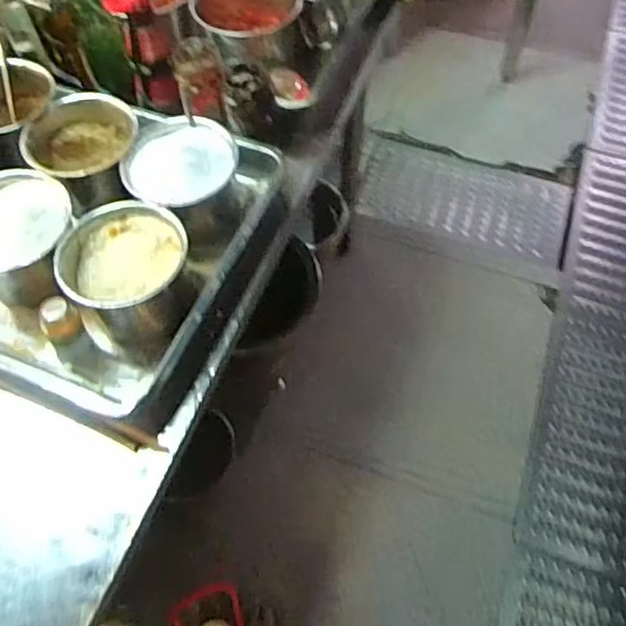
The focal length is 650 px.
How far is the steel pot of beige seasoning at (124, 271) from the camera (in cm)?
72.8
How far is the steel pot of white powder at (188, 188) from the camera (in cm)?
78.6
